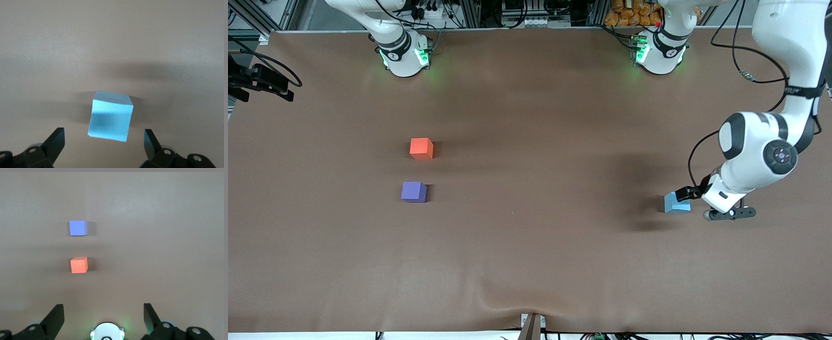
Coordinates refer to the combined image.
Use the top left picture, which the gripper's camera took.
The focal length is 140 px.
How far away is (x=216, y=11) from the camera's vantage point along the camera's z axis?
23.7cm

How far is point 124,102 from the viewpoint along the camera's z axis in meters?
0.20

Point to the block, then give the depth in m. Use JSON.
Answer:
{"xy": [111, 117], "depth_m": 0.195}

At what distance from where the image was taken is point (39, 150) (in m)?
0.10

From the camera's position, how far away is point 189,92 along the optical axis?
0.846 feet

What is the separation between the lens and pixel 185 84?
0.838ft

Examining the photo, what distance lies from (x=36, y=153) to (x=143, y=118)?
0.661ft

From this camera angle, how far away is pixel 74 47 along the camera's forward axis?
24.1 centimetres

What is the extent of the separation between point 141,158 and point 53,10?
0.33 metres

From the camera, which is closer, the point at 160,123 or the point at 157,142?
the point at 157,142

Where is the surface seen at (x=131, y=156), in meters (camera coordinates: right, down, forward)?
(0.037, 0.145, 0.275)

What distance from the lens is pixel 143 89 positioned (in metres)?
0.26

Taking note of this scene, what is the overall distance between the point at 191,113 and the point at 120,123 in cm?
15.9

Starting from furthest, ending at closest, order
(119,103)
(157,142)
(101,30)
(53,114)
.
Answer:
1. (53,114)
2. (101,30)
3. (119,103)
4. (157,142)

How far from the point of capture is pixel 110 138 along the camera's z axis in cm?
19.9

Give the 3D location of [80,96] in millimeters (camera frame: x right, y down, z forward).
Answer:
(-62, 20, 254)

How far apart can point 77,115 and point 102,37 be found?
0.505 ft
